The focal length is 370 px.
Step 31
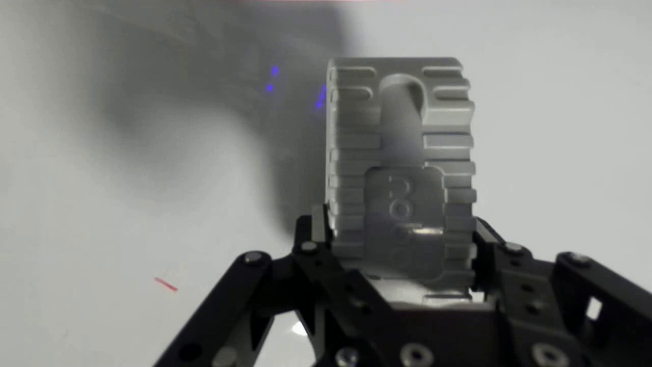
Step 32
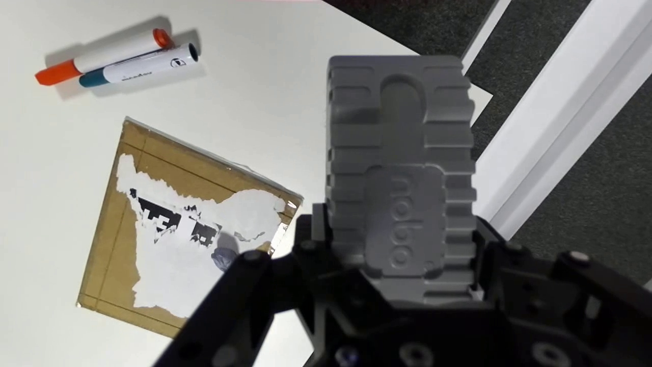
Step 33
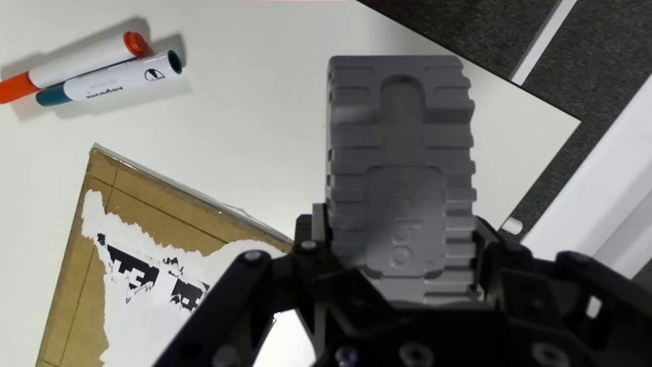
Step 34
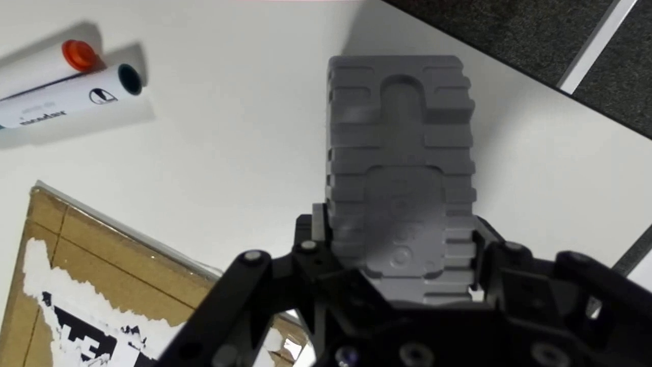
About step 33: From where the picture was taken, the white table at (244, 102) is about two hundred seventy-seven millimetres away.
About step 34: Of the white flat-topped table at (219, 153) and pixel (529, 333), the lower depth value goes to pixel (529, 333).
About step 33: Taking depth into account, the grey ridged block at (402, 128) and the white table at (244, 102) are one hundred sixty-seven millimetres apart.
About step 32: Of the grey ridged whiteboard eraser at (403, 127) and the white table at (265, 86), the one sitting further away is the white table.
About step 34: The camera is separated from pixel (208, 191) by two hundred twenty millimetres.
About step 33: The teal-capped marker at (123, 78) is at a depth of two hundred sixty-two millimetres.
